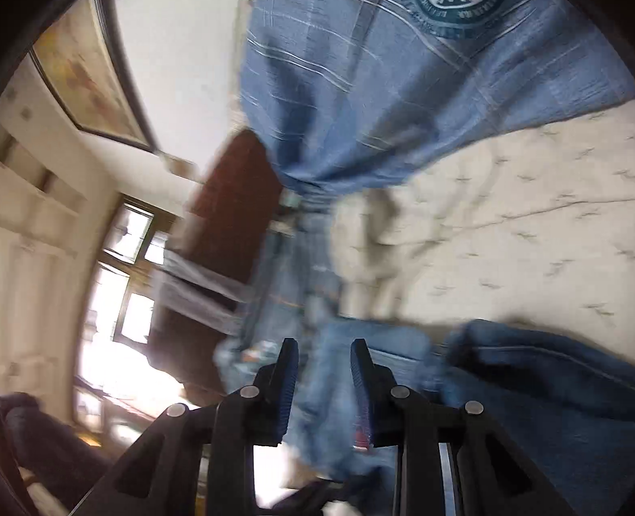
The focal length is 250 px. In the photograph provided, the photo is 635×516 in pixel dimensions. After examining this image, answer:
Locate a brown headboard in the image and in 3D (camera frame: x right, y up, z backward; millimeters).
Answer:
(233, 204), at (-305, 198, -851)

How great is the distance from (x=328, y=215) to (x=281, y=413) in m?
0.45

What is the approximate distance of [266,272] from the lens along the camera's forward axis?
0.56 m

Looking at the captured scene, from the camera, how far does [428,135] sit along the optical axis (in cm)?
27.1

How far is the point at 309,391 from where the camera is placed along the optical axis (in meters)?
0.31

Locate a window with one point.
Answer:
(128, 285)

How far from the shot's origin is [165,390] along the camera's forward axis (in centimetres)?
186.8

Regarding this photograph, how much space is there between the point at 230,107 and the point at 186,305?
2.575 ft

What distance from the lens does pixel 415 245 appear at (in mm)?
314

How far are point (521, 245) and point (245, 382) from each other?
18.85 inches

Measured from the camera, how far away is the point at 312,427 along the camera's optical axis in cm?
26.2

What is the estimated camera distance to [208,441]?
0.06 meters

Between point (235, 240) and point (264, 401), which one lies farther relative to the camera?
point (235, 240)

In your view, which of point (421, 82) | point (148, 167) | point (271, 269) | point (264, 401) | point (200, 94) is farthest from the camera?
point (148, 167)

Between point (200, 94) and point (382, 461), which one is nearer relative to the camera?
point (382, 461)

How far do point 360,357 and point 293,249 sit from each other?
0.44 meters

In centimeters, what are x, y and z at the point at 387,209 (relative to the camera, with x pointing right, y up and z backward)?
(10.6, 7.6, -36.2)

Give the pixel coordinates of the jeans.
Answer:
[539, 365]

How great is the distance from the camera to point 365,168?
0.38 m

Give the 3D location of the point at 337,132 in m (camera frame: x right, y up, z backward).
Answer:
(0.032, 0.211, -0.376)
